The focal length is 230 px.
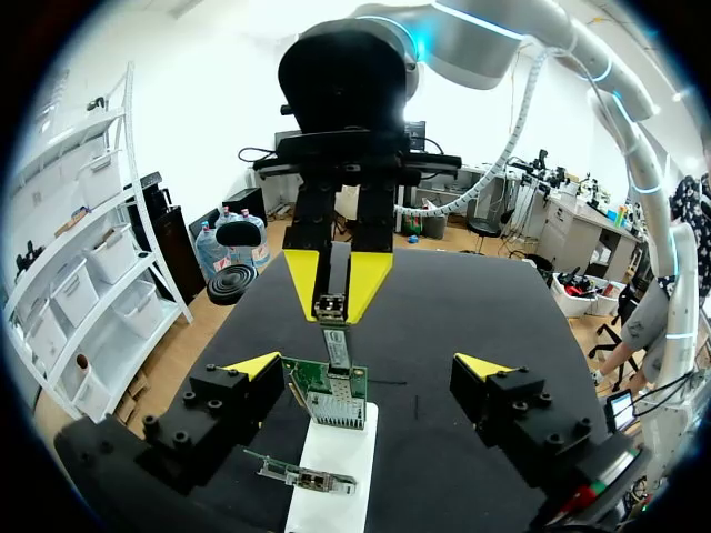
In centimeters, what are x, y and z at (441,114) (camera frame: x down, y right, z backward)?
(-183.5, 88.4, -218.5)

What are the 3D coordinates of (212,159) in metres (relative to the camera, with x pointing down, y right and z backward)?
(-1.121, -1.528, -1.764)

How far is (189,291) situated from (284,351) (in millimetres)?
1715

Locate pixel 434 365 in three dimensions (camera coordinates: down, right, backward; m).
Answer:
(0.137, 0.100, -0.311)

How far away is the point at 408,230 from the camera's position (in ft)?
7.736

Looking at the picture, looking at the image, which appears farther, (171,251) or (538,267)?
(538,267)

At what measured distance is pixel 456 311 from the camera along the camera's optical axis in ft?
1.321

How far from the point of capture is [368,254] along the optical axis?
0.434 ft

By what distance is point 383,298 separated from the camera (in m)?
0.437

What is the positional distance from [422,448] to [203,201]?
2.449 meters

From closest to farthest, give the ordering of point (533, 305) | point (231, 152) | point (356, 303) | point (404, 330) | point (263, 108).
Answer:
point (356, 303) → point (404, 330) → point (533, 305) → point (231, 152) → point (263, 108)

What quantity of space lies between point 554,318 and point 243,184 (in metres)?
2.903

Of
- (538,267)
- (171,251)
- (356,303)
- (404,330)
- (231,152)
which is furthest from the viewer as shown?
(231,152)

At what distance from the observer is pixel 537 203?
75.49 inches

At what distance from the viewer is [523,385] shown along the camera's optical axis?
0.061 metres

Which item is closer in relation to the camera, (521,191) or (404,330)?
(404,330)

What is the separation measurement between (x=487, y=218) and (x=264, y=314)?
276.0 centimetres

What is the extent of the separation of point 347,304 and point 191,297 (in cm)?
196.4

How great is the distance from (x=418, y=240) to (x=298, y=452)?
7.404 ft

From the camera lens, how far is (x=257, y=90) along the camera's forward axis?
1.989 meters

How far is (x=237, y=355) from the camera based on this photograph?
0.312 metres

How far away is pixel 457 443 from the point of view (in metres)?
0.209

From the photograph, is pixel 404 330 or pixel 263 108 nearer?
pixel 404 330
